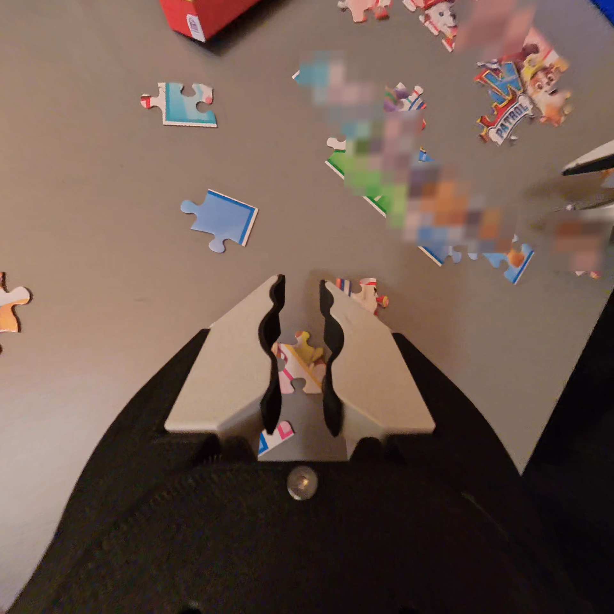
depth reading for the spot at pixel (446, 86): 25 cm
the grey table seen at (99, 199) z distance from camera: 17 cm
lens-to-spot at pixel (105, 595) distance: 4 cm
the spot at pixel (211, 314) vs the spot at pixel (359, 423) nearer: the spot at pixel (359, 423)
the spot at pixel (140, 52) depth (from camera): 19 cm
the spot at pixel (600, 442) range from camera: 21 cm
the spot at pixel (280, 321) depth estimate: 19 cm
